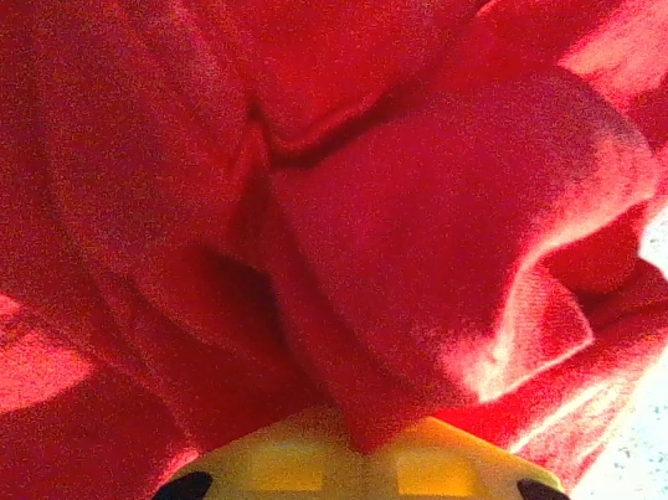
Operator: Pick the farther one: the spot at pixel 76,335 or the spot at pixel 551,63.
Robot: The spot at pixel 551,63
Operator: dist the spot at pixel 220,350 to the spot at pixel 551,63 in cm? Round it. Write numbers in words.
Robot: Twelve centimetres
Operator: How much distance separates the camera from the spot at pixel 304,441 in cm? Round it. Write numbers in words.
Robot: Seven centimetres
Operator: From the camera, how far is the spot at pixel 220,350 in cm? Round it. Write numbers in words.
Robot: Nine centimetres
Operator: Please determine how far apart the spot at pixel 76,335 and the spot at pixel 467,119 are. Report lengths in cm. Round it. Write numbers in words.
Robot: Eight centimetres
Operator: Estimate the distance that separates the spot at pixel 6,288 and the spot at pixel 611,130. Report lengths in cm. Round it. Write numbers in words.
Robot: Eleven centimetres
